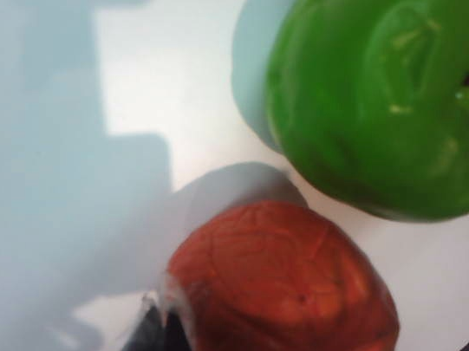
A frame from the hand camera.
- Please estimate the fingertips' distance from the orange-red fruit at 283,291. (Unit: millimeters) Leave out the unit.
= 35
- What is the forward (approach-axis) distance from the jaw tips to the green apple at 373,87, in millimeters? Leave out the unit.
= 19
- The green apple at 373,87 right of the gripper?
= yep
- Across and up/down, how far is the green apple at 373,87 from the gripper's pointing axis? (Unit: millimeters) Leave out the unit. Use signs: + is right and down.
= [47, -52]
